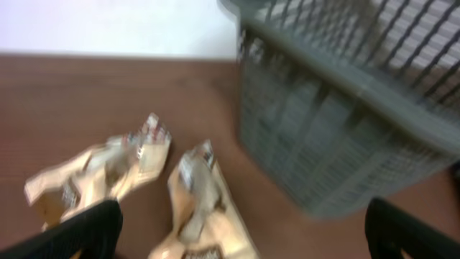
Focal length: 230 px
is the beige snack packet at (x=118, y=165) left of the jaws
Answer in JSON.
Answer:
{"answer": true}
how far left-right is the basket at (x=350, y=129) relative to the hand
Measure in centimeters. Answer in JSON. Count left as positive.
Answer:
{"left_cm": -10.5}
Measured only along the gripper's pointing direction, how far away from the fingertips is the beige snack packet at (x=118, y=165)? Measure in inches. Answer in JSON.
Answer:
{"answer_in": 9.2}
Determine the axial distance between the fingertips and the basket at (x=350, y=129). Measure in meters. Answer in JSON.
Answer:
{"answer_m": 0.113}
